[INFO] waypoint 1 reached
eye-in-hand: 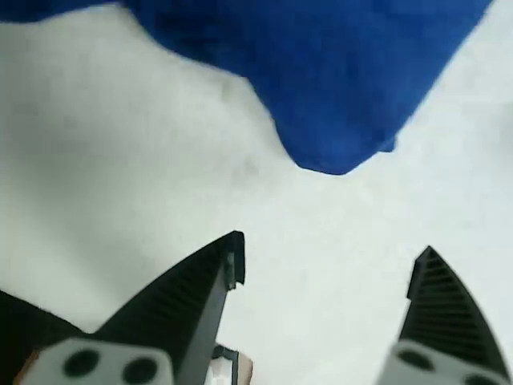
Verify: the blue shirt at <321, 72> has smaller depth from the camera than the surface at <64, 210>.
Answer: yes
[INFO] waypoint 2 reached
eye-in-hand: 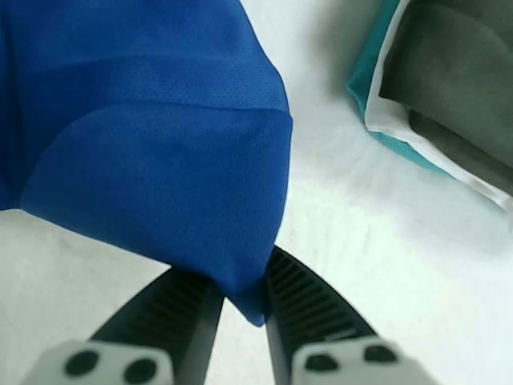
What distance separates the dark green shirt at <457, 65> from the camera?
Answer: 0.133 m
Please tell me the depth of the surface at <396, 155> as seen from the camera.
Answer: 0.196 m
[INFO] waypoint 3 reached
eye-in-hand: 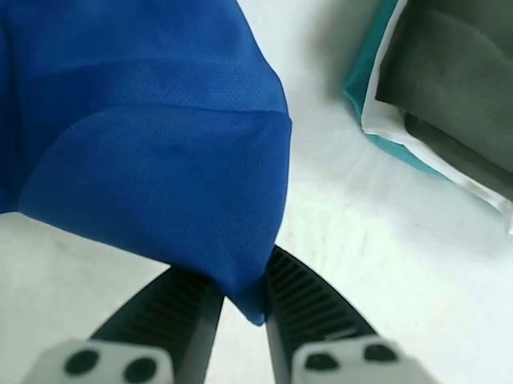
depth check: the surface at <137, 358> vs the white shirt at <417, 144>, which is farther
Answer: the white shirt at <417, 144>
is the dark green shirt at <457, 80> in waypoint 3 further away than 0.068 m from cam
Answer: yes
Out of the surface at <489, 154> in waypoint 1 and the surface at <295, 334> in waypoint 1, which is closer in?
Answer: the surface at <489, 154> in waypoint 1
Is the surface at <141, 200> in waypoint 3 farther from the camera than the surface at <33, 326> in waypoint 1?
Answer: no
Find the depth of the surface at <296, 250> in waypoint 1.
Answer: 0.212 m
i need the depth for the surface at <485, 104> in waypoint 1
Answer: 0.153 m
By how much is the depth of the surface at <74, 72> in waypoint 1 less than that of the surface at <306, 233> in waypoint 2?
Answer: 0.032 m
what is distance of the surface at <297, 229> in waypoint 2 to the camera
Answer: 0.196 m
